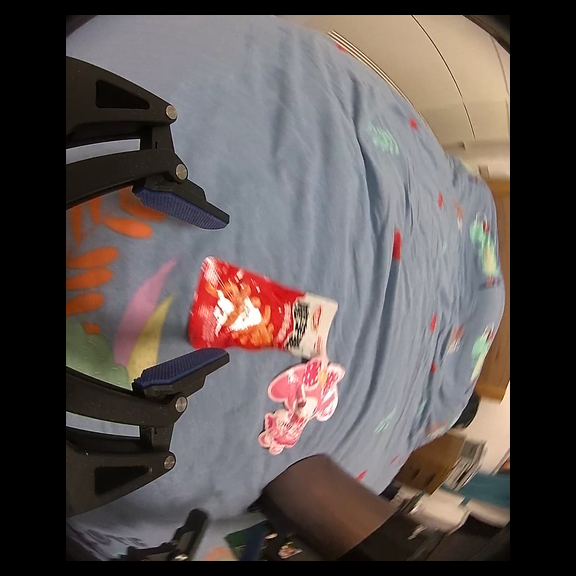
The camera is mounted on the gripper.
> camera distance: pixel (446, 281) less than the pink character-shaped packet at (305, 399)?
Nope.
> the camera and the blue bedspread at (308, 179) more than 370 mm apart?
Nope.
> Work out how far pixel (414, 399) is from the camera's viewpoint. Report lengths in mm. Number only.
476
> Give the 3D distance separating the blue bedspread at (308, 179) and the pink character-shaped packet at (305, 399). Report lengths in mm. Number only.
208
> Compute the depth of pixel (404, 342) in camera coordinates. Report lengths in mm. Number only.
332
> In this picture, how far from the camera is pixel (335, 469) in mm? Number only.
235
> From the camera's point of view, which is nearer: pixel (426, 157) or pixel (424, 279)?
pixel (424, 279)
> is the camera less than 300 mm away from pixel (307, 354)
Yep.
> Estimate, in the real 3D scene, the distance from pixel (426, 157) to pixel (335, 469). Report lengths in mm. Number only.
719
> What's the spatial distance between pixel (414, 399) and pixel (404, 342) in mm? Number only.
299
